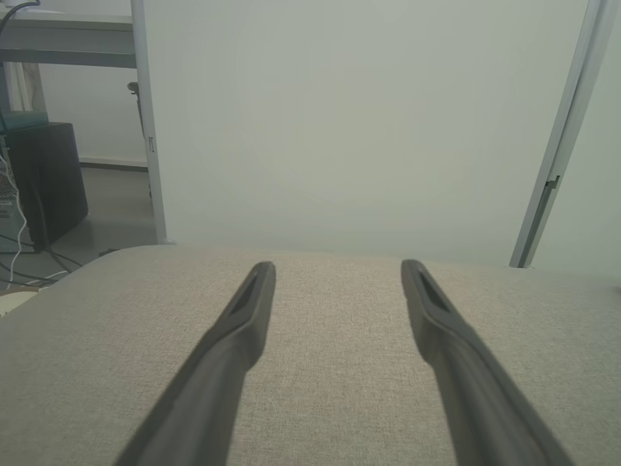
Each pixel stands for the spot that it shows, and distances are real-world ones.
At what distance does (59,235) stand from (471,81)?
1757mm

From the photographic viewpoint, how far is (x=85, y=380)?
0.279 m

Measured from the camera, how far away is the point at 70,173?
5.246 feet

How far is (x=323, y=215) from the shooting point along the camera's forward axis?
0.846m

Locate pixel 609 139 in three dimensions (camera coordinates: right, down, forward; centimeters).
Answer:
(74.5, -23.8, 71.1)

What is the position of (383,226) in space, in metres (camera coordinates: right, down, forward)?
(0.198, -0.018, 0.840)

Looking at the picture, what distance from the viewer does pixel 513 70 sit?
2.258 ft

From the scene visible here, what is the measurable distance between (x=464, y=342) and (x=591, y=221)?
40.62 inches

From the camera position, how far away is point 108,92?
262.6 centimetres

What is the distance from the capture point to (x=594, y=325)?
357mm

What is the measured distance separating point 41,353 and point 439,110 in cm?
80.8

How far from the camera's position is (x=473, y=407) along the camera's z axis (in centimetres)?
5.5

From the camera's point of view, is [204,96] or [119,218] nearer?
[204,96]

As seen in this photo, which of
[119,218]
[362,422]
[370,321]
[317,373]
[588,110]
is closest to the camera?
[362,422]

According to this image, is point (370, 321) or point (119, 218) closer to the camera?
point (370, 321)

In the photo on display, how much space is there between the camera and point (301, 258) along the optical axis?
1.734ft

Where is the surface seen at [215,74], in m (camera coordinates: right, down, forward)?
(-0.213, -0.357, 0.750)

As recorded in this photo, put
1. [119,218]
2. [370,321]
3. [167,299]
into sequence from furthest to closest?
[119,218], [167,299], [370,321]

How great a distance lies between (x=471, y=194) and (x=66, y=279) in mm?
843

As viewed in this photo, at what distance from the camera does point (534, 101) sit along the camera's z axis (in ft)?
2.314

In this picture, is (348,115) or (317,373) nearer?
(317,373)

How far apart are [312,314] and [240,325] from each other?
0.979ft

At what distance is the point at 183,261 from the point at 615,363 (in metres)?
0.565
